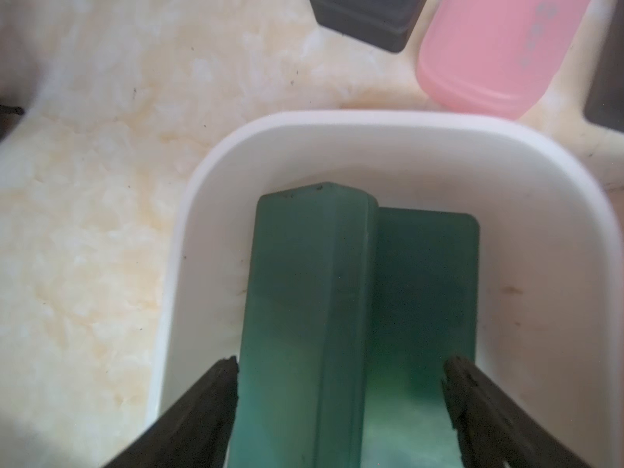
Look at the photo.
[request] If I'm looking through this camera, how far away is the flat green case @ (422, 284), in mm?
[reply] About 120 millimeters.
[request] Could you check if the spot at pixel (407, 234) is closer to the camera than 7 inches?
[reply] Yes.
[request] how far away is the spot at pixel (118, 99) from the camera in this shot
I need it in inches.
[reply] About 8.5 inches.
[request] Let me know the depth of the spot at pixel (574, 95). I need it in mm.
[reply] About 144 millimeters.
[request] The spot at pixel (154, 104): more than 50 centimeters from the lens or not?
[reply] No.
